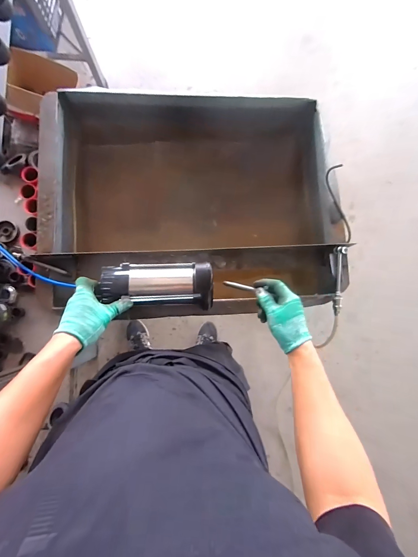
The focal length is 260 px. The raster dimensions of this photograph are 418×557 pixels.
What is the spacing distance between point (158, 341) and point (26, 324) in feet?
2.236

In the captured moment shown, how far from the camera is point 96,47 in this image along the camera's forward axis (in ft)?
4.703

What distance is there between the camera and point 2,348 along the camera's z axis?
4.220 feet

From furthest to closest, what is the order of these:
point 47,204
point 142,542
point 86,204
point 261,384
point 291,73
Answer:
1. point 291,73
2. point 261,384
3. point 86,204
4. point 47,204
5. point 142,542

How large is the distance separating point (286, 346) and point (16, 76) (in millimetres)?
1913

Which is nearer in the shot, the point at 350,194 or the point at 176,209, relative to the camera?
the point at 176,209

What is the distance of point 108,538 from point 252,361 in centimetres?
126.2

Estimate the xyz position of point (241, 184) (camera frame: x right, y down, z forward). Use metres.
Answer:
(0.104, -0.305, 0.833)

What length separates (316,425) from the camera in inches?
15.93

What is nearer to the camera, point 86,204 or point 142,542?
point 142,542

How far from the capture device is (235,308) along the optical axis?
24.94 inches

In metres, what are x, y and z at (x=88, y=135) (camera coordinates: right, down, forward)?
(-0.351, -0.416, 0.751)

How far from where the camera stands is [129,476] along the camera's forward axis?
220 millimetres

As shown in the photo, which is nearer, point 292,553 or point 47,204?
point 292,553

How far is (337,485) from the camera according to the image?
352 mm

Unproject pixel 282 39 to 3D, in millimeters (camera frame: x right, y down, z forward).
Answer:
(491, -1598, 1722)

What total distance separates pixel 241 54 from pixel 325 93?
0.606 metres

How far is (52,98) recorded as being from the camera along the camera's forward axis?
0.647 m

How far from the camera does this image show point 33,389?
35.9cm

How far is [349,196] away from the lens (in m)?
1.488

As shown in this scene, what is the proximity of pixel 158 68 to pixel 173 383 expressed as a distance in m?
1.831

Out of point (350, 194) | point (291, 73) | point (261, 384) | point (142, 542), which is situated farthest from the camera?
point (291, 73)

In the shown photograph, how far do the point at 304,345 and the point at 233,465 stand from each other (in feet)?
0.894
